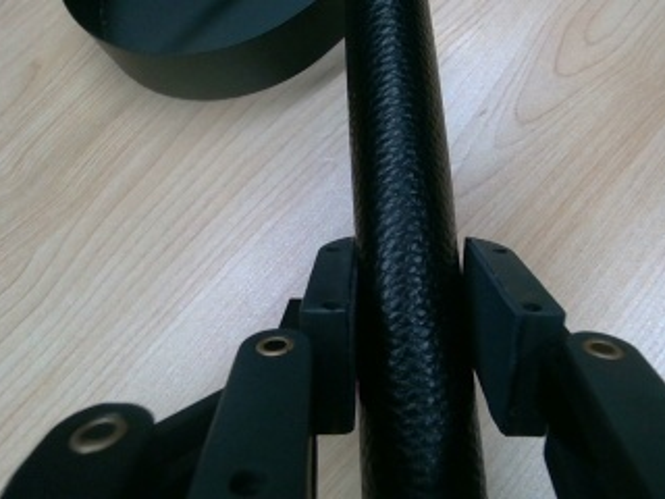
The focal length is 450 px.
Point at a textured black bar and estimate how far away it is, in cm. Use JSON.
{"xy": [420, 448], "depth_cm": 8.0}
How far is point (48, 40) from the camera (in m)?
0.243
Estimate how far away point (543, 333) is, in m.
0.074
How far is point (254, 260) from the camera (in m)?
0.187
